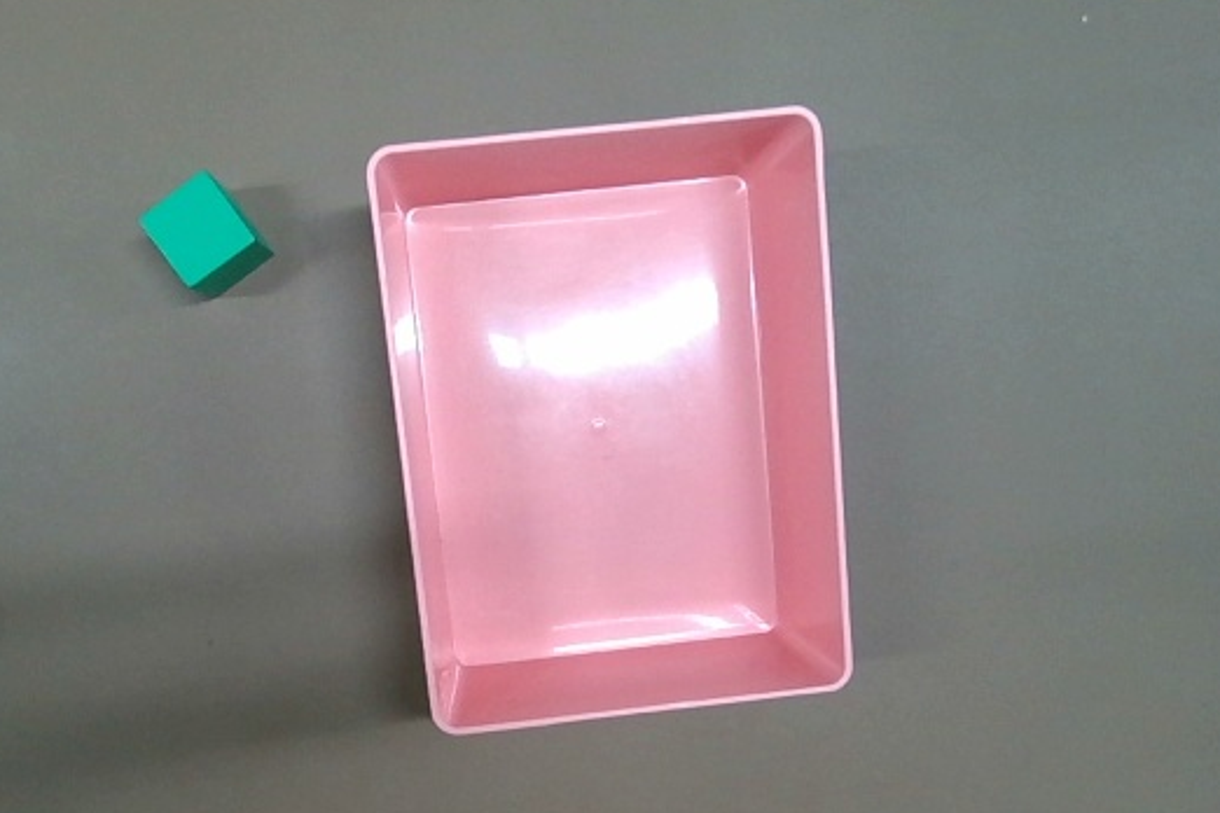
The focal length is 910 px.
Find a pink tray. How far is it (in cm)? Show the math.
Position in the image: (814, 386)
Edge pixels: (592, 129), (647, 711)
Span in the image = √((647 − 592)² + (711 − 129)²) = 585 px
Physical span ≈ 32.3 cm
Distance = focal length × physical span ÷ span in the image = 910 × 32.3 ÷ 585 = 50.2 cm
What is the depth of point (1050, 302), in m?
0.585
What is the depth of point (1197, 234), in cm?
58.2
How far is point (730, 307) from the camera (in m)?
0.579
